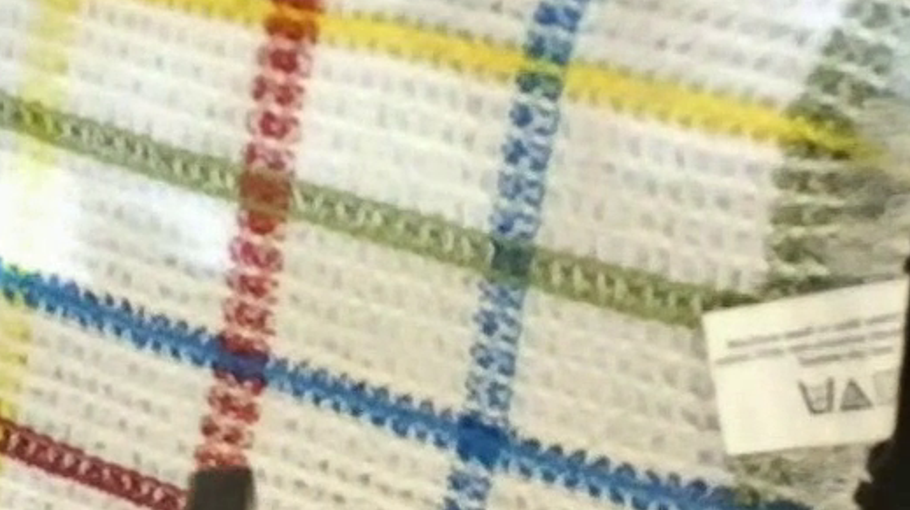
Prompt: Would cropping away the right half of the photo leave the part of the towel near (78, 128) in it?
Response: yes

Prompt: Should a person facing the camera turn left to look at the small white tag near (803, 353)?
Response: yes

